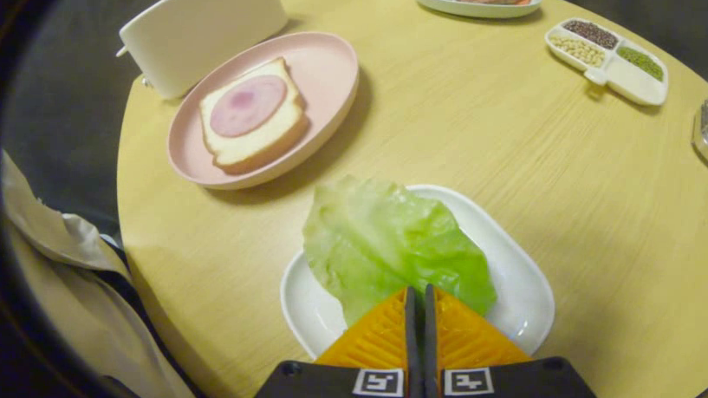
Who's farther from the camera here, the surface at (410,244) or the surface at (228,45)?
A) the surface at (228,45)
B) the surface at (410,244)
A
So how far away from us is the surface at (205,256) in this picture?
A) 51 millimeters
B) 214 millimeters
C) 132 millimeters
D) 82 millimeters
B
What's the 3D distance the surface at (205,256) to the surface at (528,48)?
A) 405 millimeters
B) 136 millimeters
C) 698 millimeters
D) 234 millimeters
A
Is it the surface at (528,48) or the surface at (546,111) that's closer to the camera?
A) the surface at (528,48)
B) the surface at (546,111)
B
